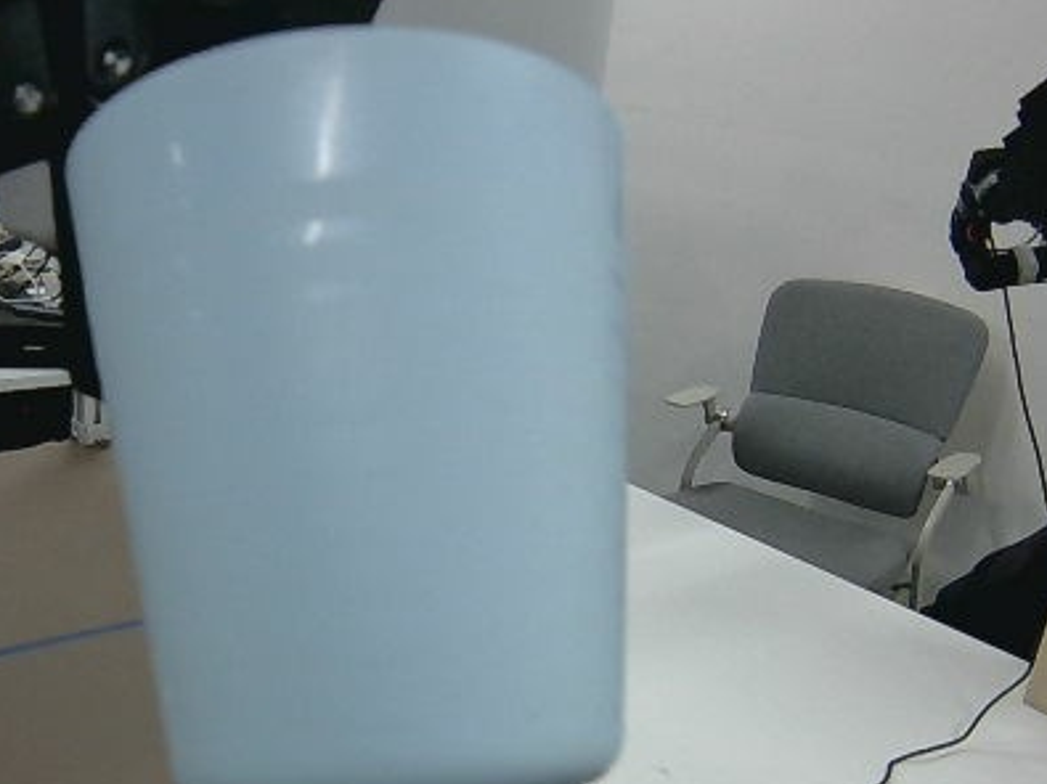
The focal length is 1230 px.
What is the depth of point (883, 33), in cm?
246.6
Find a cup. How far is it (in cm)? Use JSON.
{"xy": [348, 231], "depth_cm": 13.7}
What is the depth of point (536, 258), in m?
0.14
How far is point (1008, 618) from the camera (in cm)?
133.9
